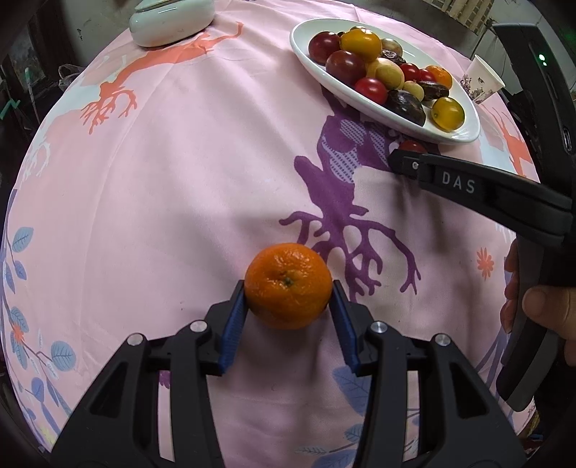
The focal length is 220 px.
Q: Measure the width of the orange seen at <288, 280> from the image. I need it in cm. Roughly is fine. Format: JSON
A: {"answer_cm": 4}
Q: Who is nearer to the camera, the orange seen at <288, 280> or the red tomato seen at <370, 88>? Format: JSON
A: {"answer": "orange"}
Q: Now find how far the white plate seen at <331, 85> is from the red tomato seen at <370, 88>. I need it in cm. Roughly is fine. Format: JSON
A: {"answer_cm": 4}
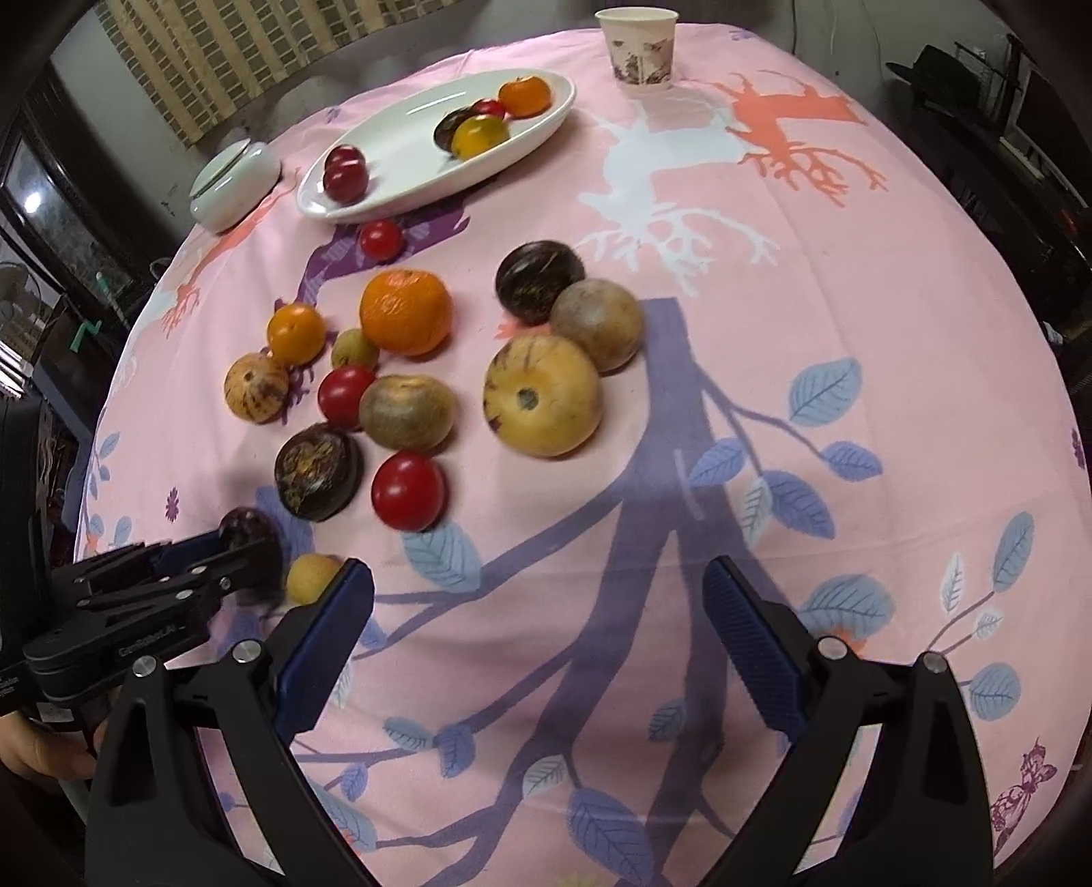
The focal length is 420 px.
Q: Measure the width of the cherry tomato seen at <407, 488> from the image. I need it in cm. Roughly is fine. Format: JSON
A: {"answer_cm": 3}
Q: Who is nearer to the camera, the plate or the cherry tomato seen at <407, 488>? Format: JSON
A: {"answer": "cherry tomato"}
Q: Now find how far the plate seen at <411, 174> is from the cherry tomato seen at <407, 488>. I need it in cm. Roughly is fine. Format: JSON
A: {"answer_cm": 28}
